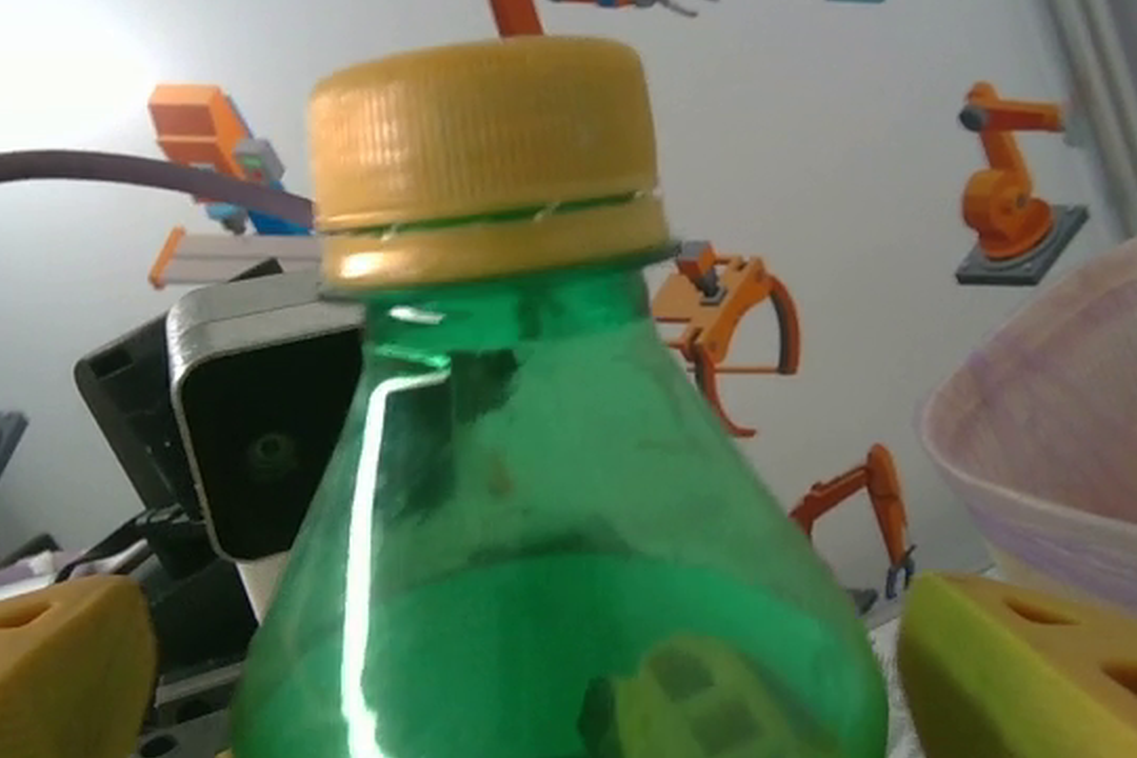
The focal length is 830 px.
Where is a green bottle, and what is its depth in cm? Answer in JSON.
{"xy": [552, 609], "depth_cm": 7.6}
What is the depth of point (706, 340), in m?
0.720
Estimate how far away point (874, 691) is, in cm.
8.4
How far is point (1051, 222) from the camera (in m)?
0.716
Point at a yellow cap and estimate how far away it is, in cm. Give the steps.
Pixel: (483, 158)
Endpoints: (314, 184), (654, 135)
Size in pixels = √((654 − 314)² + (184 − 135)²) = 344 px
Actual size ≈ 3.7 cm
Distance from the camera = focal length × actual size ÷ size in pixels = 830 × 3.7 ÷ 344 = 8.9 cm
